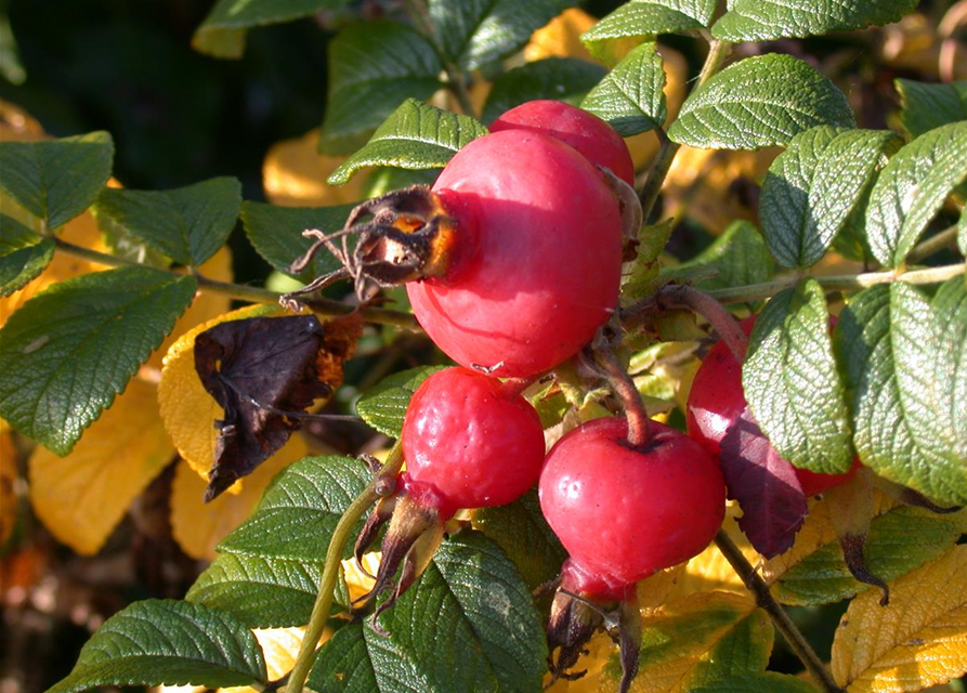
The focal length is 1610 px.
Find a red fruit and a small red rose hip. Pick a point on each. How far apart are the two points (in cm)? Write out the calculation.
Red fruit: at (522, 256), depth ≈ 16.9 cm
Small red rose hip: at (573, 133), depth ≈ 19.3 cm
Offset in the image plane ≈ 1.7 cm
Depth offset = 19.3 − 16.9 = 2.4 cm
Straight-line distance = √(offset in the image plane² + depth offset²) = √(1.7² + 2.4²) = 2.9 cm
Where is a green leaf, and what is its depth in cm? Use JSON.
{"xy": [798, 381], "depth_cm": 17.8}
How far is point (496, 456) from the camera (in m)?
0.184
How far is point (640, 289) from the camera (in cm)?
20.1
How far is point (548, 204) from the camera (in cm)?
16.9
